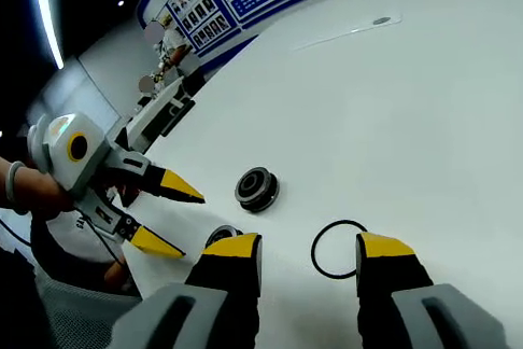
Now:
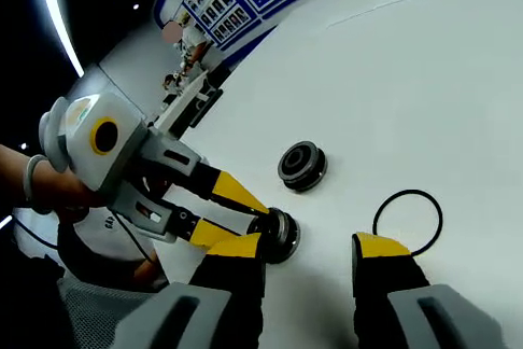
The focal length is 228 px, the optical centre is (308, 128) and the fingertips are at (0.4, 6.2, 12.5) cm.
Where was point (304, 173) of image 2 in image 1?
[257, 197]
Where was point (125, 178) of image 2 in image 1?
[90, 185]
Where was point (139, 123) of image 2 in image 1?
[103, 140]
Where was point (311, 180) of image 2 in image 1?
[264, 202]
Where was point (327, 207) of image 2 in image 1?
[277, 227]
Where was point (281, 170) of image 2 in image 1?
[237, 192]
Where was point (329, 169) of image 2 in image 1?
[281, 194]
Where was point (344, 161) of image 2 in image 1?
[294, 187]
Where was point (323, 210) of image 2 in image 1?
[273, 230]
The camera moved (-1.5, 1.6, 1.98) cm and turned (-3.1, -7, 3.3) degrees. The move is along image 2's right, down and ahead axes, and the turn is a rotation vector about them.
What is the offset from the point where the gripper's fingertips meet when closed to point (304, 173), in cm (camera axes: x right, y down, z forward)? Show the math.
In image 1: (257, 197)
Lens distortion: too large to triangulate
Depth by eye ~ 17.7 cm
Right of the camera = (x - centre x) * depth / focal length = (304 - 308) * 17.7 / 228 = -0.3 cm
Down from the camera = (y - centre y) * depth / focal length = (173 - 128) * 17.7 / 228 = 3.5 cm
Offset = (right, down, depth) - fingertips = (-0.3, 3.5, 17.7) - (0.4, 6.2, 12.5) = (-0.7, -2.7, 5.2) cm
If I closed now, would that point be between the fingertips? no
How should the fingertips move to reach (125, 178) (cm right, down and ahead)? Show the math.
In image 1: (90, 185)
Lens distortion: too large to triangulate
Depth by eye ~ 14.2 cm
Right of the camera ~ -15.4 cm
Down from the camera ~ 4.2 cm
Offset = (right, down, depth) - fingertips = (-15.4, 4.2, 14.2) - (0.4, 6.2, 12.5) = (-15.8, -2.0, 1.7) cm
If I closed now, would that point be between the fingertips? no
